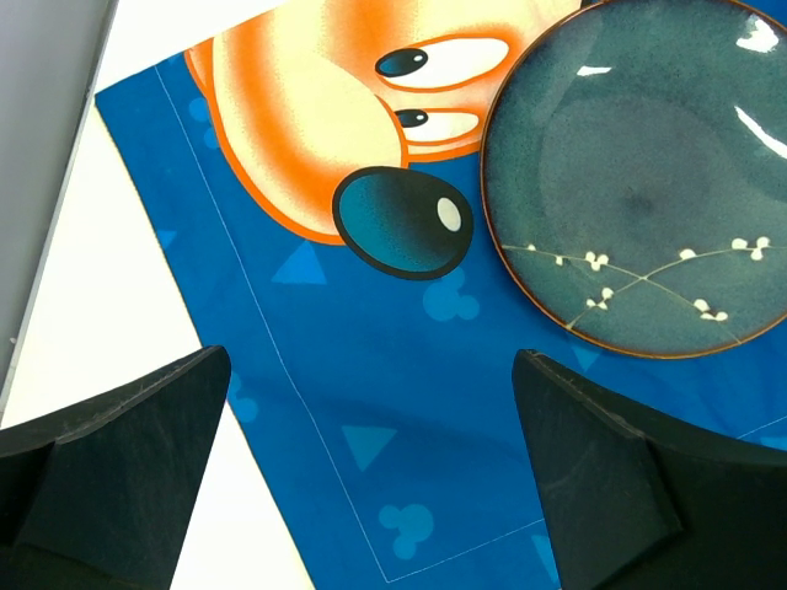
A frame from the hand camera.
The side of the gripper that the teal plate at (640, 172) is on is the right.
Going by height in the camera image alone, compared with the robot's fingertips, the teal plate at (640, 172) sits higher.
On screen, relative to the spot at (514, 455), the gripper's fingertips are higher.
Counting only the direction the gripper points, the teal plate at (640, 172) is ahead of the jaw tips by 0.167 metres.
